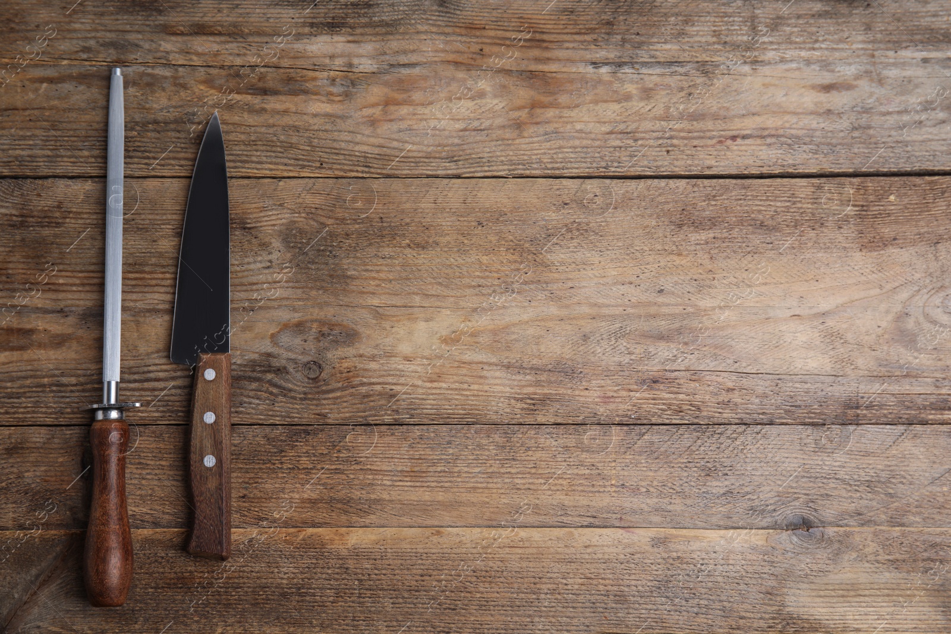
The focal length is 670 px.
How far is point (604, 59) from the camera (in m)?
0.427
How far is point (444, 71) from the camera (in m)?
0.424
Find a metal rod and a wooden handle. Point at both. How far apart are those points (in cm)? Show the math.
Metal rod: at (114, 234), depth ~ 40.0 cm
Wooden handle: at (211, 457), depth ~ 39.2 cm
Offset in the image plane ~ 14.4 cm
Depth offset = 40.0 - 39.2 = 0.8 cm
Straight-line distance = sqrt(offset in the image plane**2 + depth offset**2) = sqrt(14.4**2 + 0.8**2) = 14.4 cm
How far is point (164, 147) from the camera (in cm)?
41.6
